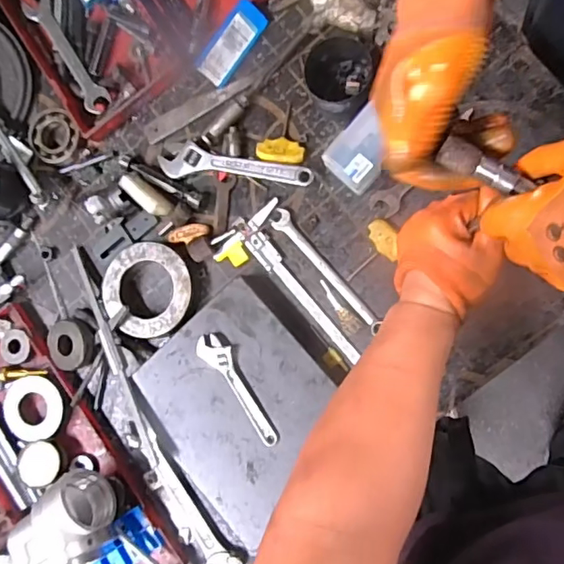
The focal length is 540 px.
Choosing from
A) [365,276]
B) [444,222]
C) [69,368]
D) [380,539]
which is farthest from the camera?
[69,368]

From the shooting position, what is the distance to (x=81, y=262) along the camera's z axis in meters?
0.738

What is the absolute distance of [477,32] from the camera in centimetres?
33.3

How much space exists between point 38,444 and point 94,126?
0.417 m

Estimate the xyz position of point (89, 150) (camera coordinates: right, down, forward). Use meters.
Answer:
(-0.249, -0.171, 0.729)

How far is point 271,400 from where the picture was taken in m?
0.624

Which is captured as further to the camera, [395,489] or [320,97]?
[320,97]

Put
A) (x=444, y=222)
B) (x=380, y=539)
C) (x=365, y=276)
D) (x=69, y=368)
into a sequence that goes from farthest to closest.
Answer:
(x=69, y=368), (x=365, y=276), (x=444, y=222), (x=380, y=539)

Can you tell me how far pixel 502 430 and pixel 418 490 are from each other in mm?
1080

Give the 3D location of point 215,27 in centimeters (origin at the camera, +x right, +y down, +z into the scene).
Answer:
(-7.8, -30.5, 66.9)

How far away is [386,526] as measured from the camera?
1.204 ft

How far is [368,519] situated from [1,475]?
558 mm

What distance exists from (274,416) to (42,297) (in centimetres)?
36.2

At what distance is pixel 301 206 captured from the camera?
2.135 ft

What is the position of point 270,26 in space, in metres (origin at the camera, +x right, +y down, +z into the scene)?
(-0.013, -0.314, 0.680)

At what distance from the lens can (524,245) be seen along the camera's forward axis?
33.5cm

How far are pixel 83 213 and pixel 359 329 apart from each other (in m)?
0.394

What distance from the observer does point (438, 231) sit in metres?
0.452

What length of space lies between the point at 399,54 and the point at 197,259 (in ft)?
1.267

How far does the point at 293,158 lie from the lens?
2.153 ft

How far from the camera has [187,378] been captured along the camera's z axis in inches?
25.89

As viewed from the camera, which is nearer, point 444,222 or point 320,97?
point 444,222

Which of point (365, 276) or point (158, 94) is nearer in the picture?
point (365, 276)
